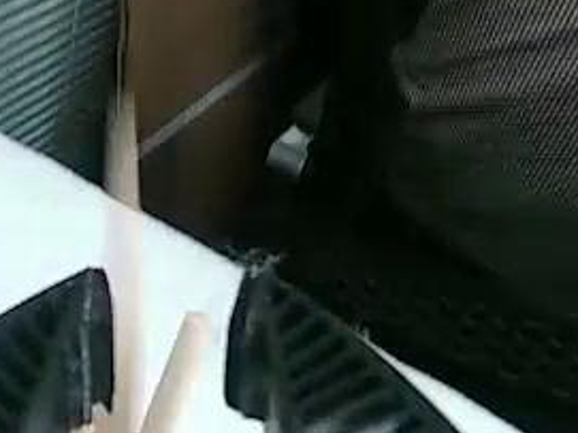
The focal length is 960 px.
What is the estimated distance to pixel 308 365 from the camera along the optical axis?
11.4 centimetres

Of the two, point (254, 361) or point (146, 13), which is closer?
point (254, 361)

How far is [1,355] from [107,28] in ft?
3.907

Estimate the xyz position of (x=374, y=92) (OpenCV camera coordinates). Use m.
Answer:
(0.055, -0.080, 0.624)

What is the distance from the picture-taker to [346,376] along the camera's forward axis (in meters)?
0.113

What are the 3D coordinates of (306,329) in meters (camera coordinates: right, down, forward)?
(0.002, 0.014, 0.122)

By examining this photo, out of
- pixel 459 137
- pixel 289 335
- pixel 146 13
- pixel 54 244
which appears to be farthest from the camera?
pixel 146 13

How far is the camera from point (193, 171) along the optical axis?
1402 mm

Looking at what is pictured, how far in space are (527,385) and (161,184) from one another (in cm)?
77.5

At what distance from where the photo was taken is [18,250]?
0.429 meters

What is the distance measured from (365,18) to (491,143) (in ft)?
0.357

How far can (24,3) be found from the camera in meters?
1.088

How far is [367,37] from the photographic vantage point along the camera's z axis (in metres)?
0.589

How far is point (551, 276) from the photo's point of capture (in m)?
0.628

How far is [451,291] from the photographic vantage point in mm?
665

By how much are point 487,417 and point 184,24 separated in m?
0.903

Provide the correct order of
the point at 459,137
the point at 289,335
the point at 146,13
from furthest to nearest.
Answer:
the point at 146,13 > the point at 459,137 > the point at 289,335

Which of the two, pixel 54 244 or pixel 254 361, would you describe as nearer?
pixel 254 361

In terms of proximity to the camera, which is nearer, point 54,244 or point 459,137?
point 54,244

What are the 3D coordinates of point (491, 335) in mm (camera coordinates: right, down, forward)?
(127, 75, 644)

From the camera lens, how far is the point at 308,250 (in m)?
0.691

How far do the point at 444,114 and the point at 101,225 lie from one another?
248mm

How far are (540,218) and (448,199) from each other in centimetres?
5.9
